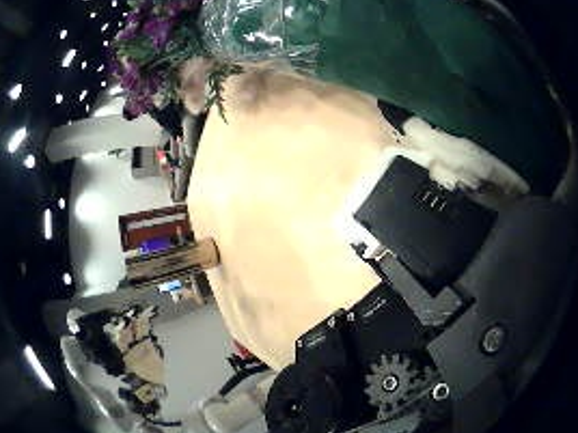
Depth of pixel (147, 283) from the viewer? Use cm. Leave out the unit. 32.5
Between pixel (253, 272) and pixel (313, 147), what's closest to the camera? pixel (313, 147)
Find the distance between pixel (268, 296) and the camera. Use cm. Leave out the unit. 31.1
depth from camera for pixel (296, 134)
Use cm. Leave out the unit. 18.5
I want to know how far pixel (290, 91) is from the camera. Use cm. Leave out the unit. 17.8
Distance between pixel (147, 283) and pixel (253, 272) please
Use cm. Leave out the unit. 29.7
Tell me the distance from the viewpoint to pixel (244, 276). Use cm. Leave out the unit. 37.5
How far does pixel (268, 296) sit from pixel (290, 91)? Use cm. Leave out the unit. 34.9
